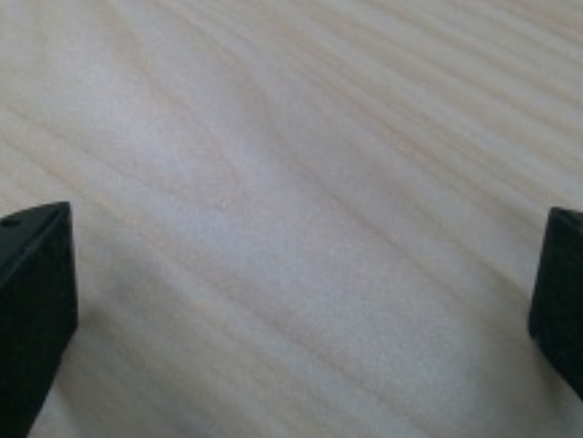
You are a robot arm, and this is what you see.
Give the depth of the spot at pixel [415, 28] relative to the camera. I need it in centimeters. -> 13.8 cm
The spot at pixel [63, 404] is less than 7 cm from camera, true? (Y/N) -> N
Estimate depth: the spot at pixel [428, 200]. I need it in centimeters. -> 11.8 cm
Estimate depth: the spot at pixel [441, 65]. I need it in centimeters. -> 13.4 cm
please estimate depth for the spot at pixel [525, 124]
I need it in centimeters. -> 12.8 cm
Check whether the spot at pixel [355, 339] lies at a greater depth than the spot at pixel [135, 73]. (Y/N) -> N
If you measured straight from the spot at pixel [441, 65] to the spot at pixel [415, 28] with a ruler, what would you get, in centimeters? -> 1.2 cm
